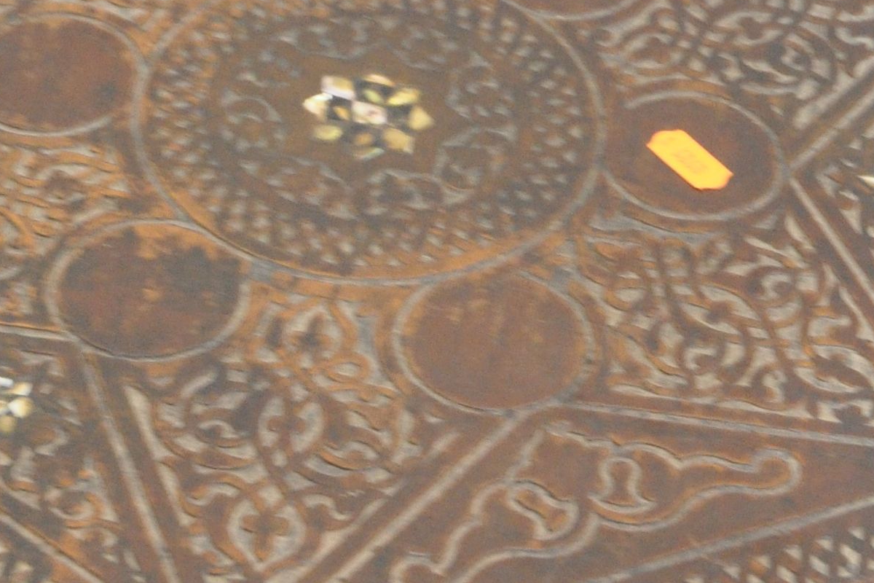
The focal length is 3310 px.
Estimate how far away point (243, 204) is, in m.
0.901
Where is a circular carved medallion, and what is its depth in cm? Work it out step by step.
Location: (371, 122)
Edges: (146, 112), (596, 131)
Size in pixels = √((596 − 146)² + (131 − 112)²) = 450 px
Real size ≈ 12.6 cm
Distance from the camera = focal length × real size ÷ size in pixels = 3310 × 12.6 ÷ 450 = 92.7 cm
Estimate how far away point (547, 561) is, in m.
0.828
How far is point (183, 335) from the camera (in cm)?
86.6
